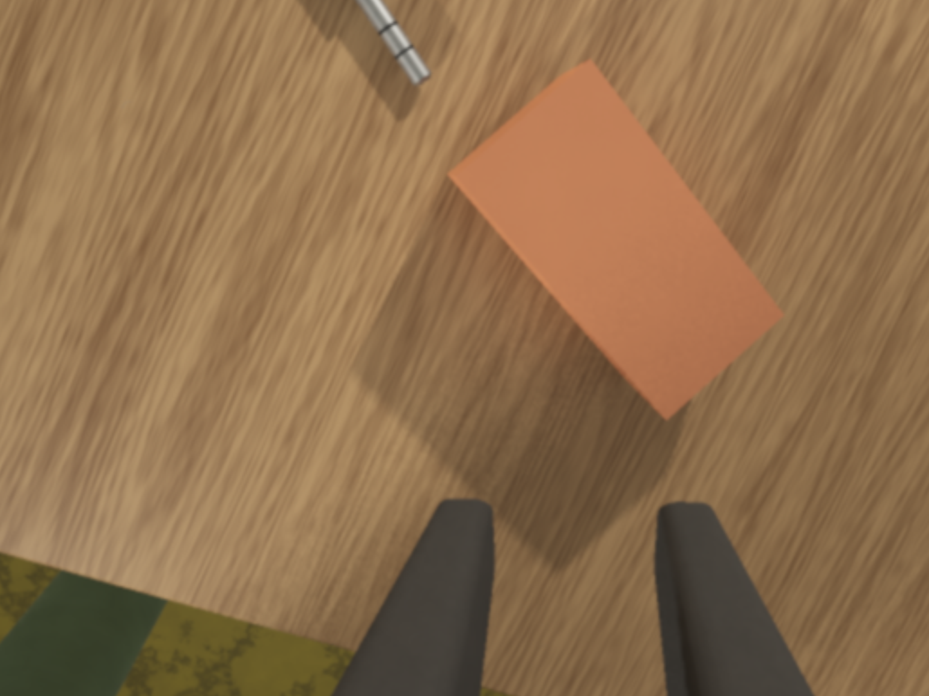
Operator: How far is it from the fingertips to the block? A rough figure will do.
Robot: About 0.11 meters from the block.
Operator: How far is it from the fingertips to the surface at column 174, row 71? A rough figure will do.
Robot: About 0.18 meters from the surface at column 174, row 71.
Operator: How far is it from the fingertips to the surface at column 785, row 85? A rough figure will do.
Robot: About 0.19 meters from the surface at column 785, row 85.
